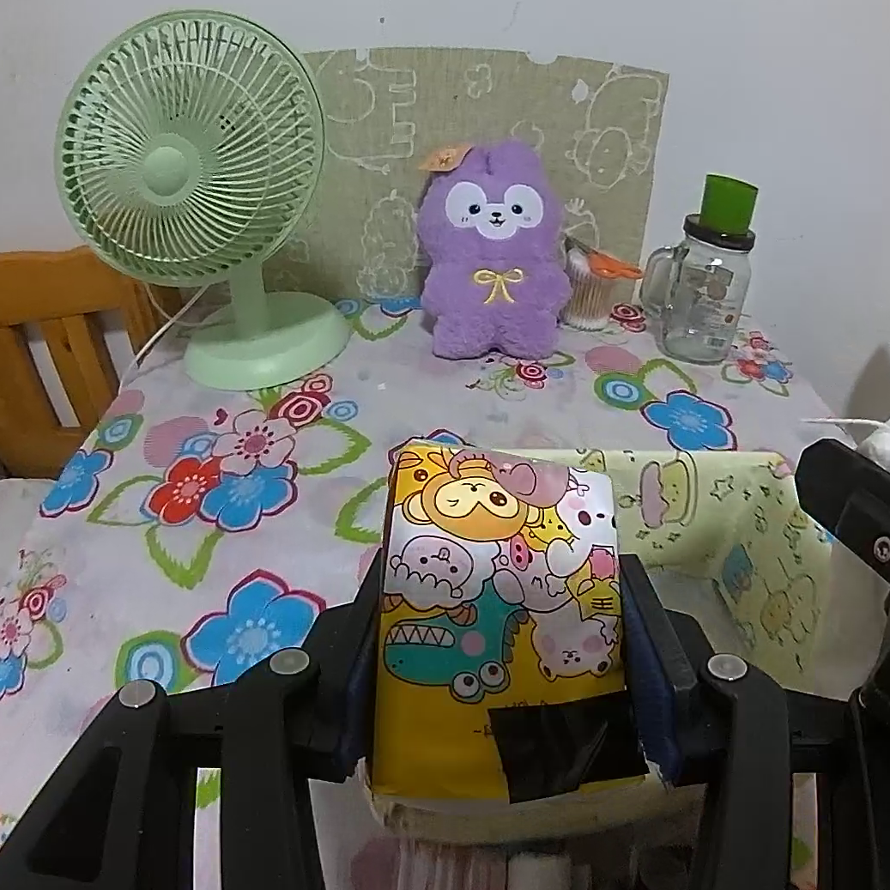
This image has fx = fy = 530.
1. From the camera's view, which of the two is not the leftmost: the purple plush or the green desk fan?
The purple plush
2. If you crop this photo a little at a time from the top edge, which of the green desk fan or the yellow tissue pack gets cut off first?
The green desk fan
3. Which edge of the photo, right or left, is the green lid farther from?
Left
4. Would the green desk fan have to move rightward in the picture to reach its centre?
Yes
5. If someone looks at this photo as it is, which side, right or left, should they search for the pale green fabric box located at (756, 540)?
Right
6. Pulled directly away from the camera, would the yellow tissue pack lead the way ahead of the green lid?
No
